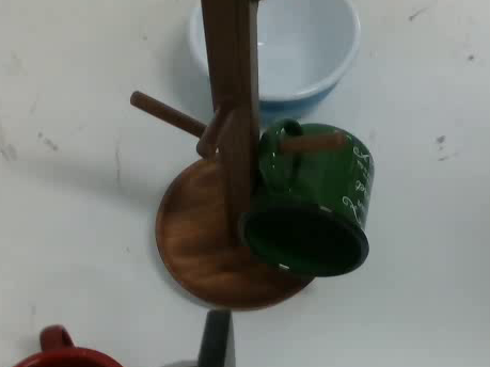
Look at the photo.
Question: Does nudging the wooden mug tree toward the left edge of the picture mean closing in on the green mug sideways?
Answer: No.

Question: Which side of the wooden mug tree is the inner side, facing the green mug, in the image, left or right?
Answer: Right.

